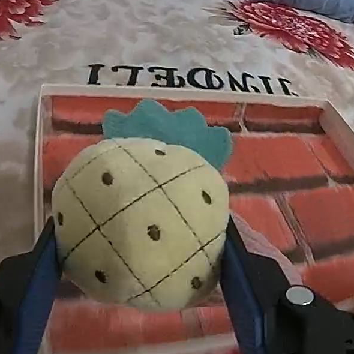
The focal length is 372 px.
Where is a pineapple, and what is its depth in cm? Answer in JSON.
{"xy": [139, 214], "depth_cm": 9.8}
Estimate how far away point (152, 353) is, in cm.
19.6
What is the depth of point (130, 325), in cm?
20.8
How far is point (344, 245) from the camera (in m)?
0.280
